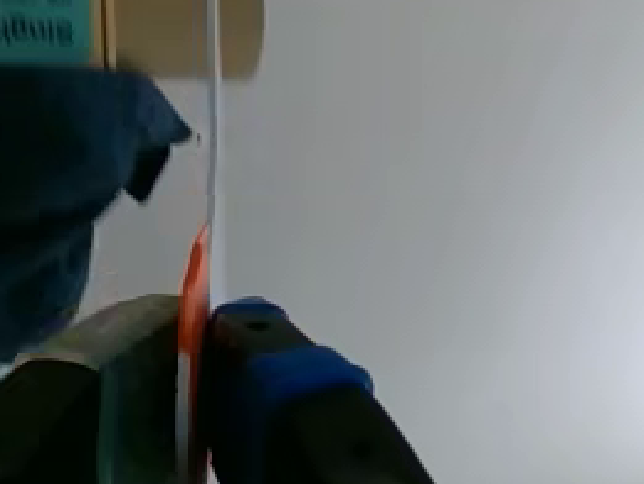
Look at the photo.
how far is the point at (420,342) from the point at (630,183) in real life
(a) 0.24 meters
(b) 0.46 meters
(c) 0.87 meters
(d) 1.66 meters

(b) 0.46 meters

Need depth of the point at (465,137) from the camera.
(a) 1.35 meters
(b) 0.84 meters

(a) 1.35 meters

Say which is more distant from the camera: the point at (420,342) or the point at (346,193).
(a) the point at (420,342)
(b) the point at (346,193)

(a) the point at (420,342)

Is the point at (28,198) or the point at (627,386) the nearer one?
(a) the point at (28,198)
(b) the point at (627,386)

(a) the point at (28,198)

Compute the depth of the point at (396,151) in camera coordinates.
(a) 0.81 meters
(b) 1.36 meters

(b) 1.36 meters

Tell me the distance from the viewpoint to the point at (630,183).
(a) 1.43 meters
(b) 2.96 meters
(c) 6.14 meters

(a) 1.43 meters

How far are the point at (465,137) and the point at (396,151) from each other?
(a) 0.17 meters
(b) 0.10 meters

(b) 0.10 meters

